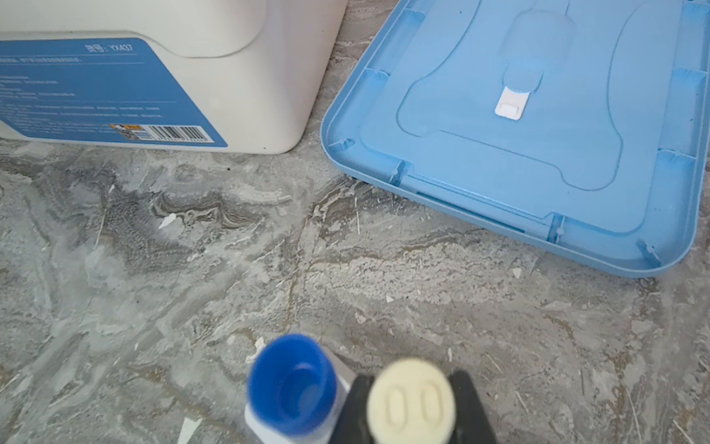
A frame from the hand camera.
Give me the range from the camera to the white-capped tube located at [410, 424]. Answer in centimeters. ~7.9 cm
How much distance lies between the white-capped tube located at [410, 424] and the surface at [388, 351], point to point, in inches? ~7.0 in
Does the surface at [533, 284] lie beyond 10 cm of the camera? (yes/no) yes
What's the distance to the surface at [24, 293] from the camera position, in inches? ~12.9 in
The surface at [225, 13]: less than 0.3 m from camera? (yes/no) yes
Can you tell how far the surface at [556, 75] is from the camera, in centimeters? ~30.2 cm
